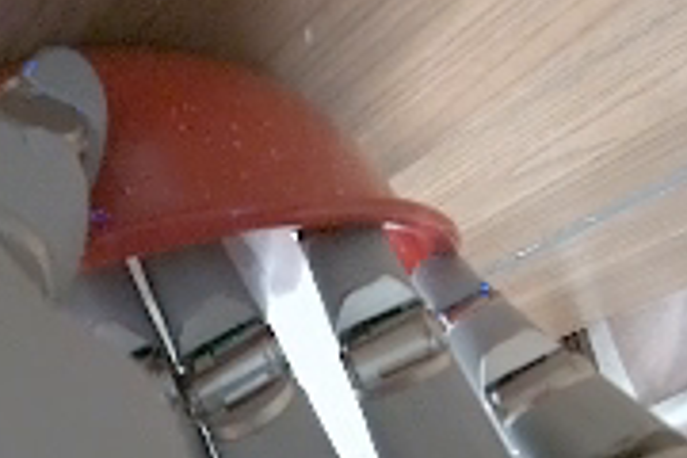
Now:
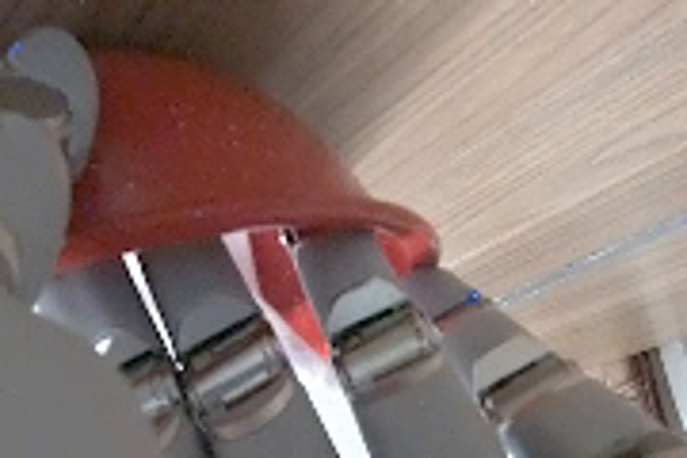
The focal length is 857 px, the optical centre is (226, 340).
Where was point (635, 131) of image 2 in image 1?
[550, 146]
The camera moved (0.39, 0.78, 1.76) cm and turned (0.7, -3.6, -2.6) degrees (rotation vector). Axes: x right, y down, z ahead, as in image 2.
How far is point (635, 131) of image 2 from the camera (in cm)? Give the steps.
In image 1: (550, 146)
Lens distortion: small, but non-square pixels can throw off triangulation
Depth by eye ≈ 25.2 cm
